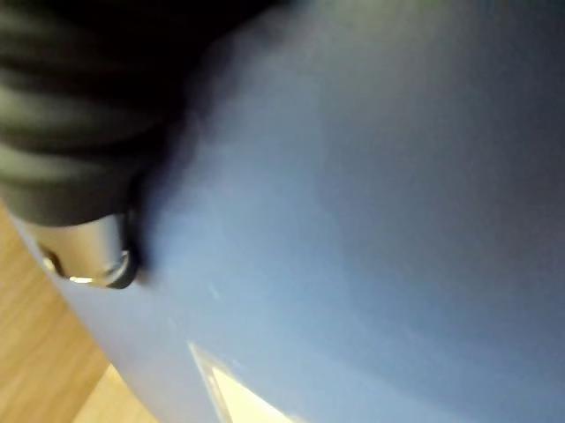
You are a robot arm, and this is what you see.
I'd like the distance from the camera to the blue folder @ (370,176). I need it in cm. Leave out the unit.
4.2
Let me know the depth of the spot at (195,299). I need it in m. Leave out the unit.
0.090
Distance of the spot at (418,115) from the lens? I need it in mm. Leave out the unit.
36
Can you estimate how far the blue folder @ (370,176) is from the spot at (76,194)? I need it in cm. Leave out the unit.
6.7
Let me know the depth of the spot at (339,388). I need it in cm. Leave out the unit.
7.2
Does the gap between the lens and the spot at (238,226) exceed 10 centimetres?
no
